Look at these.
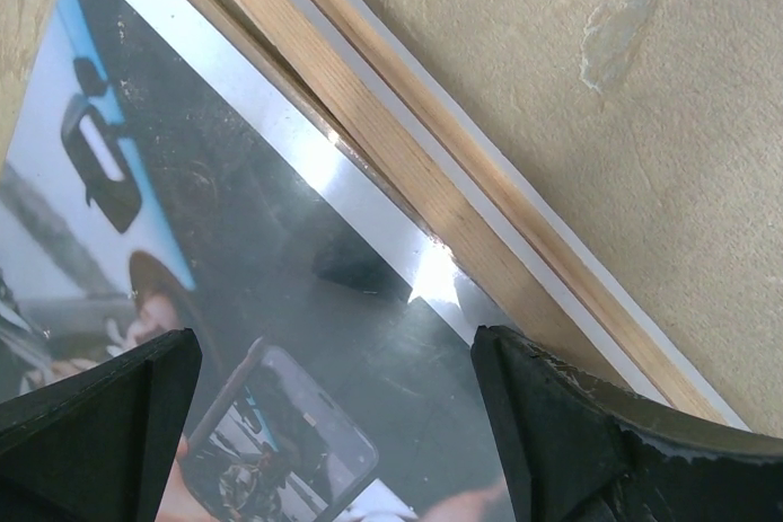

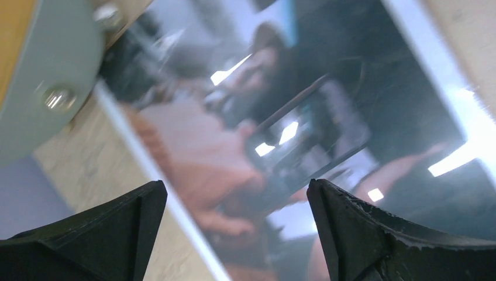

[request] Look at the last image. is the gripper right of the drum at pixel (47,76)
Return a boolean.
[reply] True
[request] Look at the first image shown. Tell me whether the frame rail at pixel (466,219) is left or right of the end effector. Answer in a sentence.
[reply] The frame rail at pixel (466,219) is positioned to the gripper's right.
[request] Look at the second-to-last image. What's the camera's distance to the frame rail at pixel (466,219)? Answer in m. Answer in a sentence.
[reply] The frame rail at pixel (466,219) has a depth from the camera of 0.140m.
